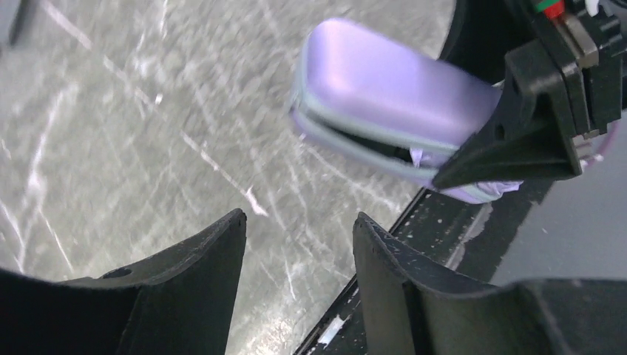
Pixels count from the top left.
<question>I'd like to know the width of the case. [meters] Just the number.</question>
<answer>0.070</answer>
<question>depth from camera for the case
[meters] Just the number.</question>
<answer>0.162</answer>
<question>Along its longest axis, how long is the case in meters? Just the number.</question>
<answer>0.104</answer>
